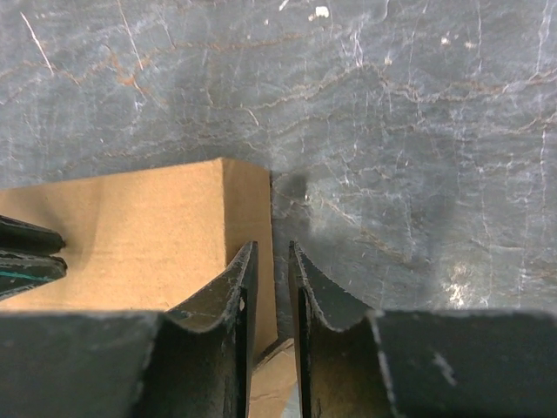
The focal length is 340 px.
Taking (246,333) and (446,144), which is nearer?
(246,333)

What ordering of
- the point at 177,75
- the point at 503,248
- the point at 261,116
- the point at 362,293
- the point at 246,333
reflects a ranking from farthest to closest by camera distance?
the point at 177,75 → the point at 261,116 → the point at 362,293 → the point at 503,248 → the point at 246,333

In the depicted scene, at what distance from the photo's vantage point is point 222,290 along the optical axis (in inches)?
3.68

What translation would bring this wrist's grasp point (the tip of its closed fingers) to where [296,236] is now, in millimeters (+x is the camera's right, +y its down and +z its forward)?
(13, -4, 32)

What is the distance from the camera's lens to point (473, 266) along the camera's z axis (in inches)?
5.90

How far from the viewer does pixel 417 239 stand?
0.159 meters

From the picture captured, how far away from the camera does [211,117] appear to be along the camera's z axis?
20.3 cm

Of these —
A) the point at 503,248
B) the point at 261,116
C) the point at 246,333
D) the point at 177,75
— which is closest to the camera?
the point at 246,333

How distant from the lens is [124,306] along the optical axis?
0.160 meters

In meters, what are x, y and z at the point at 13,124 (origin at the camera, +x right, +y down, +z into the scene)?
(-0.215, -0.070, 0.275)

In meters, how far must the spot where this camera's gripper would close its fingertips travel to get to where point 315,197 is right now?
0.044

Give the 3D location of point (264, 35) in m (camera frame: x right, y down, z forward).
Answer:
(-0.007, -0.098, 0.191)

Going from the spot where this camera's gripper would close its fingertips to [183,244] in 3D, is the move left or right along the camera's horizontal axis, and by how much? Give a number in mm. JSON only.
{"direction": "left", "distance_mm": 38}

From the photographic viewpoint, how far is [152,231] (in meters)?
0.153

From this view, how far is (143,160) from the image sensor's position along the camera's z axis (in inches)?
8.75

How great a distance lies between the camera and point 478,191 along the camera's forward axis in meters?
0.150

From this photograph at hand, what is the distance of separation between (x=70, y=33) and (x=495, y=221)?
30.4 cm

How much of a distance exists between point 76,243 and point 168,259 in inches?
2.39

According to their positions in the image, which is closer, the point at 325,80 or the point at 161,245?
the point at 161,245

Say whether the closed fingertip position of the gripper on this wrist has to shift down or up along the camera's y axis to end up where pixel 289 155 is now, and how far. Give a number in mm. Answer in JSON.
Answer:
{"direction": "up", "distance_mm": 47}

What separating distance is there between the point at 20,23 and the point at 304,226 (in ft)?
0.952

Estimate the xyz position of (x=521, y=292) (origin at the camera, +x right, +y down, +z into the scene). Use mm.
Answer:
(104, 35, 143)

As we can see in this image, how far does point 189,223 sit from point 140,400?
11.8 centimetres

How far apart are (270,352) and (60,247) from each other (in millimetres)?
120

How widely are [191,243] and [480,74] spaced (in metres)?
0.147

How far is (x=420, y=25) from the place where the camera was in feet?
0.525

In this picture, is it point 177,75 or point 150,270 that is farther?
point 177,75
